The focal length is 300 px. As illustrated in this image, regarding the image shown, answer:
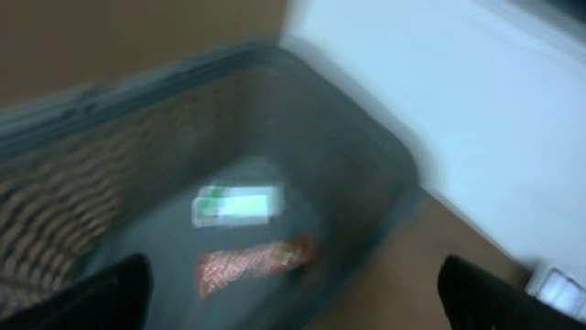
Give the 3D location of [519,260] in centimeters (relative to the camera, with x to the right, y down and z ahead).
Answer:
(47.5, 20.1, 62.1)

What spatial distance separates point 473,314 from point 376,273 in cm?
50.1

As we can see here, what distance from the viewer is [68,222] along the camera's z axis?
0.36 m

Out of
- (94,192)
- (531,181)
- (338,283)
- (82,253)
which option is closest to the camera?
(338,283)

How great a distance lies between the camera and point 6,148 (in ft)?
0.85

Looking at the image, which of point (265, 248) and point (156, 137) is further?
point (265, 248)

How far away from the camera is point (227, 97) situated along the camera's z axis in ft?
1.33

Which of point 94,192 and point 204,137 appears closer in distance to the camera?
point 94,192

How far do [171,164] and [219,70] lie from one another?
15.8 centimetres

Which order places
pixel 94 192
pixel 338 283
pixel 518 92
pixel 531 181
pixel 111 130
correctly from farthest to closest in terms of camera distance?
1. pixel 531 181
2. pixel 518 92
3. pixel 94 192
4. pixel 111 130
5. pixel 338 283

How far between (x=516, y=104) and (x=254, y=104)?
0.43 metres

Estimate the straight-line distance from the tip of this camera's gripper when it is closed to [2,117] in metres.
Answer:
0.30

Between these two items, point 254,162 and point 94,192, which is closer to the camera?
point 94,192

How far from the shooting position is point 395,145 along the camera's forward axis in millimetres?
360

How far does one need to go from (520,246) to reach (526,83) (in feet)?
1.11

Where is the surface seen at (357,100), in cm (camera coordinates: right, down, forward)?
(8.1, -8.4, 38.4)

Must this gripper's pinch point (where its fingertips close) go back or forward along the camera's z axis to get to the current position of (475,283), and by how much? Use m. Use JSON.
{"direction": "back", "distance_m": 0.020}

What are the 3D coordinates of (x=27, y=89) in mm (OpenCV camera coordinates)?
(-437, -124, 480)

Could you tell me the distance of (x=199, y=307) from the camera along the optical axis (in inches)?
16.70

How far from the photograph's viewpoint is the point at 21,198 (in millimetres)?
298

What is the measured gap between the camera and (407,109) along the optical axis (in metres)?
0.64

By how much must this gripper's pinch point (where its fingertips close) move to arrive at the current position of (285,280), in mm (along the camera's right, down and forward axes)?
(-14, 147, 373)

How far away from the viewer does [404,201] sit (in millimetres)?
344

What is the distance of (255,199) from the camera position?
1.736ft

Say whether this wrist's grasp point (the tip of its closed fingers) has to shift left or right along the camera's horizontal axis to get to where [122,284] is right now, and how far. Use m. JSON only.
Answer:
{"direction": "left", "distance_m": 0.047}

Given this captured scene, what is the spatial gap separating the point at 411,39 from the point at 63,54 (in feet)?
2.02

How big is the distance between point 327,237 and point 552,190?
0.40m
